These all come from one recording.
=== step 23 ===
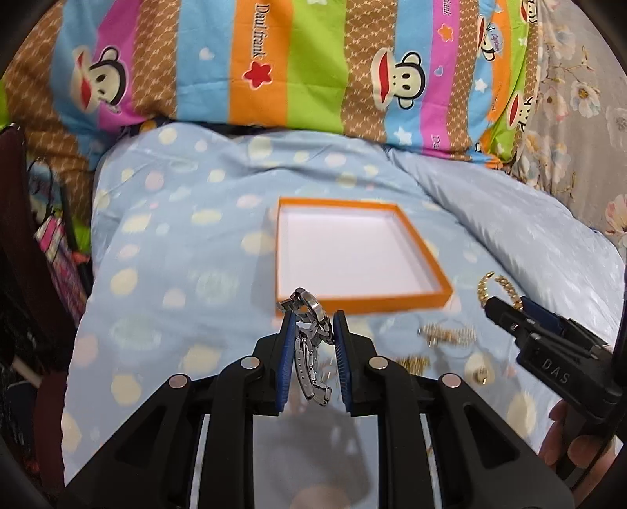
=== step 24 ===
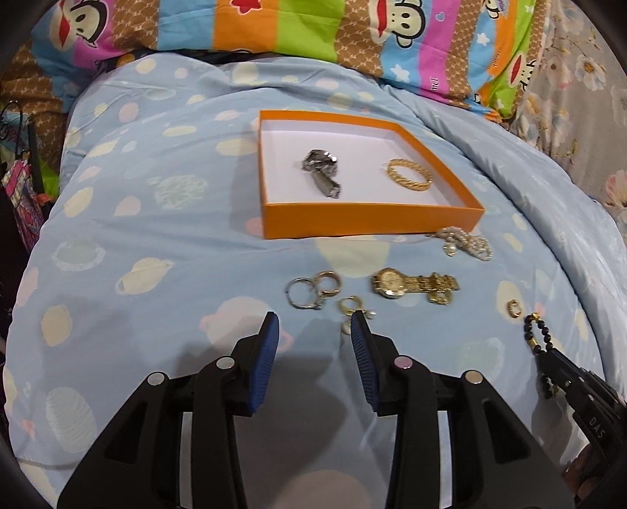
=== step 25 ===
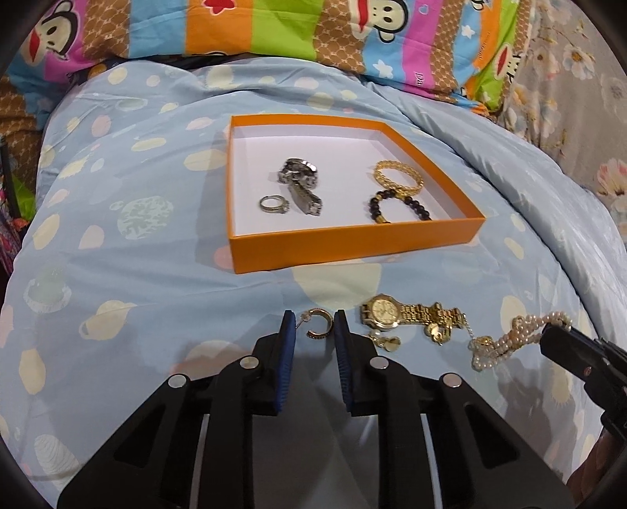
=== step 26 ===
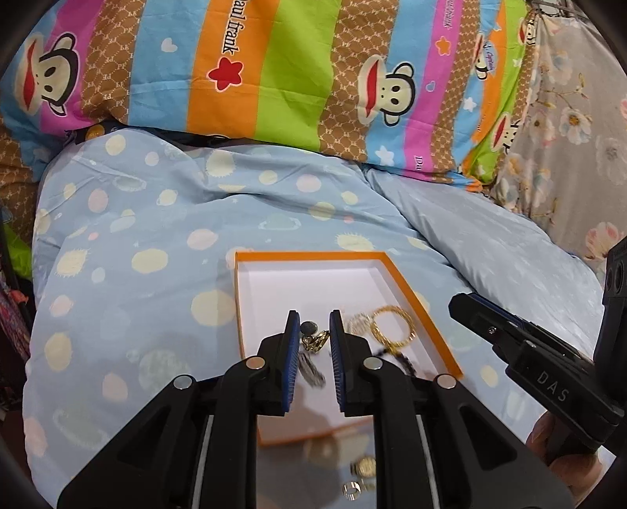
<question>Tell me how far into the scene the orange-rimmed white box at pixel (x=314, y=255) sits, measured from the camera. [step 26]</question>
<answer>Depth: 303 millimeters.</answer>
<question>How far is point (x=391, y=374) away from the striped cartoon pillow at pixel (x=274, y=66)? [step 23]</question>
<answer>Somewhere around 592 millimeters.</answer>
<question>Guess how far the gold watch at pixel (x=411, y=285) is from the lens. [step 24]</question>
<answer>Estimated at 158 millimeters.</answer>
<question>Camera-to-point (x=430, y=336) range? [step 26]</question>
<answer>That's 244 millimeters.</answer>
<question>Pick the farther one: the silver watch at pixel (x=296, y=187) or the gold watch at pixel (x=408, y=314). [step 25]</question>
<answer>My answer is the silver watch.</answer>
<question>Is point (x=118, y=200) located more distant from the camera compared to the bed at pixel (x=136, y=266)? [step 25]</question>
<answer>Yes.</answer>
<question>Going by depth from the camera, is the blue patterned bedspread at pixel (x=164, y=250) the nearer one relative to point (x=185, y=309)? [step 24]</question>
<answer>No.</answer>
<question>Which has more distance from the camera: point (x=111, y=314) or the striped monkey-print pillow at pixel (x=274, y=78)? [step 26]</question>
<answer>The striped monkey-print pillow at pixel (x=274, y=78) is further.</answer>
